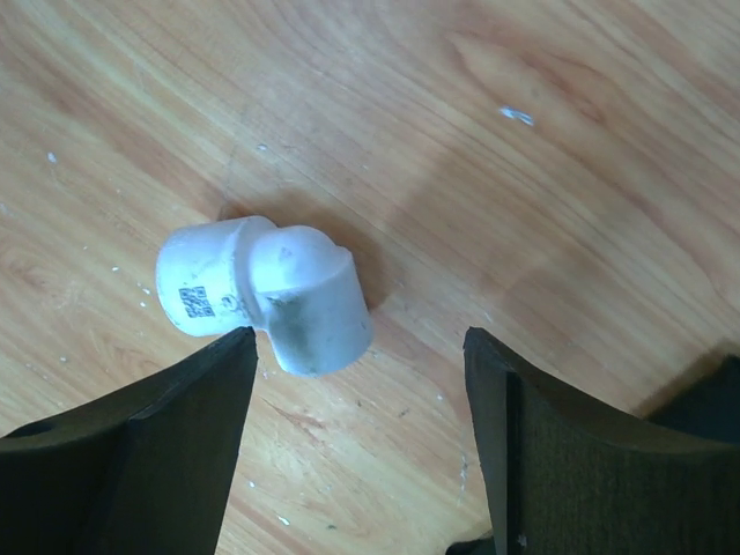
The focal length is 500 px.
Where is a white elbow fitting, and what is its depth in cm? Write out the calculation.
Position in the image: (263, 295)
Opposite edges: (160, 247), (371, 327)
Apparent span = √((371 - 160)² + (327 - 247)²) = 226 px
True span ≈ 7.1 cm
Depth = focal length × true span / apparent span = 500 × 7.1 / 226 = 15.7 cm
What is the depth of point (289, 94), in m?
0.152
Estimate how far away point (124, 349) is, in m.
0.223
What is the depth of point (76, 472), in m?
0.061
